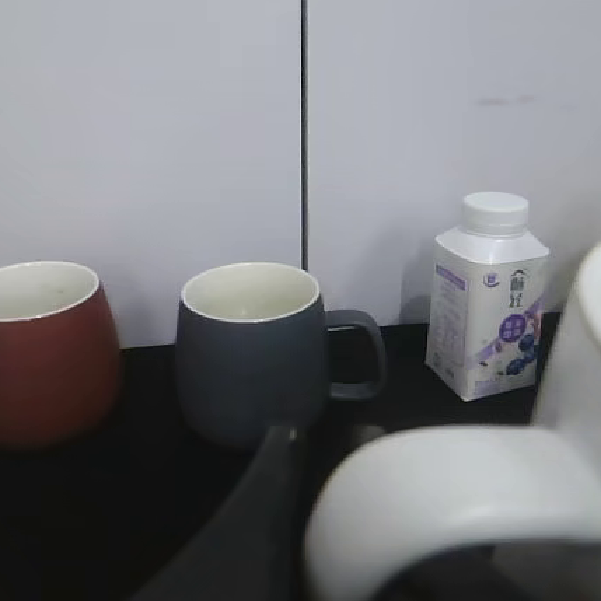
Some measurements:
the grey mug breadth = 108 mm
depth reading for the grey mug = 366 mm
